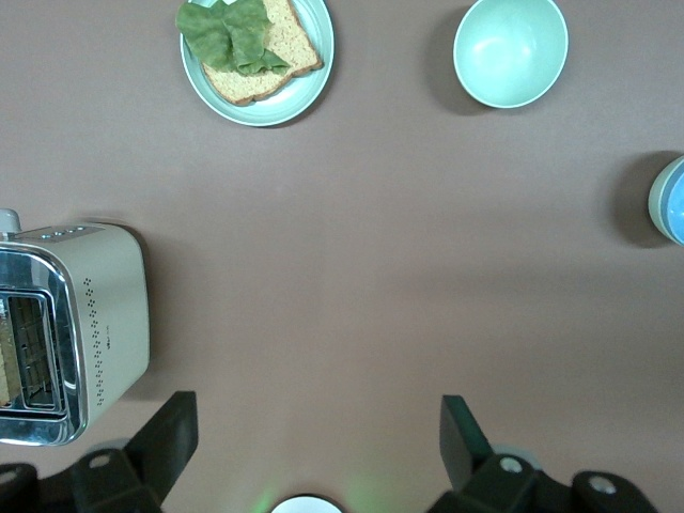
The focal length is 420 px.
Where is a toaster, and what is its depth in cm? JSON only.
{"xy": [75, 320], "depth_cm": 46.7}
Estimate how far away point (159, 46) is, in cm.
55.6
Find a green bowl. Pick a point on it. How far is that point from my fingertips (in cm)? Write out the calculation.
Where the fingertips would meet: at (319, 417), depth: about 16.4 cm
Green bowl: at (511, 42), depth: about 52.9 cm
Forward = object depth - fingertip depth = 52.9 - 16.4 = 36.5 cm
Right of the fingertips: about 22.4 cm
Down from the fingertips: about -34.4 cm
Total distance = sqrt(forward^2 + right^2 + down^2) = sqrt(36.5^2 + 22.4^2 + (-34.4)^2) = 54.9 cm
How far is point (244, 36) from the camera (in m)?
0.518
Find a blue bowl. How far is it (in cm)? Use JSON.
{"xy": [666, 198], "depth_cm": 52.2}
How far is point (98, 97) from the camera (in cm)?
57.4
